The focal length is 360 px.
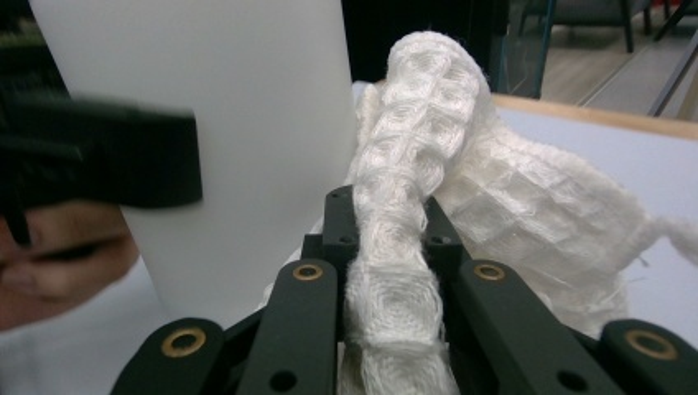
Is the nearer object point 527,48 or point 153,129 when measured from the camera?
point 153,129

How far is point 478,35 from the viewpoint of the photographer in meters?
1.329

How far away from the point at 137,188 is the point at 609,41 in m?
3.738

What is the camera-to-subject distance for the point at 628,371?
52 mm

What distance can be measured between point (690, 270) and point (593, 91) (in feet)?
7.896

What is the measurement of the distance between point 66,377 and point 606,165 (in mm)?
421

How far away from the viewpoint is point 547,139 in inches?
13.93

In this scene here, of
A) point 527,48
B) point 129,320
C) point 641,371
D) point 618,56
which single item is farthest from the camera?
point 618,56

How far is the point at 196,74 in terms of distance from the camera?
0.094m

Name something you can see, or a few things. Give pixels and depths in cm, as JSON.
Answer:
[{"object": "cloth", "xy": [412, 247], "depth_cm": 7.7}]

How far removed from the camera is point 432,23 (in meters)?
1.331

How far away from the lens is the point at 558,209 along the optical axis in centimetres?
9.7

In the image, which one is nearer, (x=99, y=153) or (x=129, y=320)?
(x=99, y=153)

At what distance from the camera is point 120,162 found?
0.272 ft

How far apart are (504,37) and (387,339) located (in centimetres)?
162.2

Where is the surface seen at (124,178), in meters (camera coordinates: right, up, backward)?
(-0.054, 0.004, -0.085)

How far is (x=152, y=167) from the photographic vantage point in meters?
0.086

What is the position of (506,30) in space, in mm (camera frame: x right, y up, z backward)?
(613, 647, -1379)
